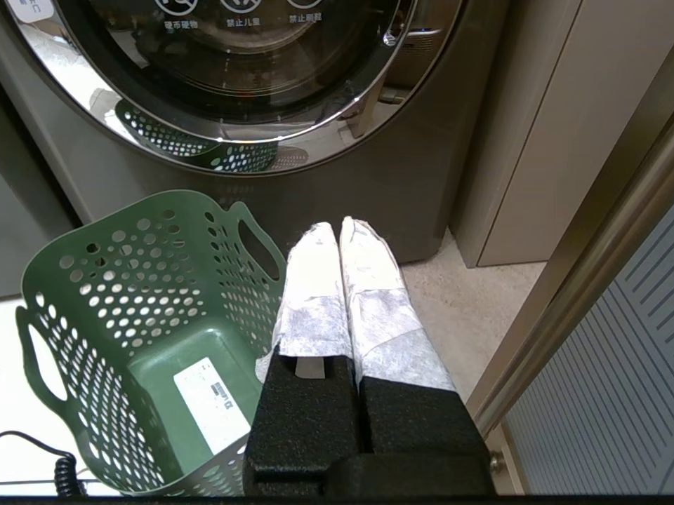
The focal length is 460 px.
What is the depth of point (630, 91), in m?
0.599
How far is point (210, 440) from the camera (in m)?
0.705
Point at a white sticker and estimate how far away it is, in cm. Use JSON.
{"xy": [212, 405], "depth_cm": 73.9}
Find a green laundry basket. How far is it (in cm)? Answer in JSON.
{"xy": [153, 295], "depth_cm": 74.1}
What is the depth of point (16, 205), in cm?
73.7
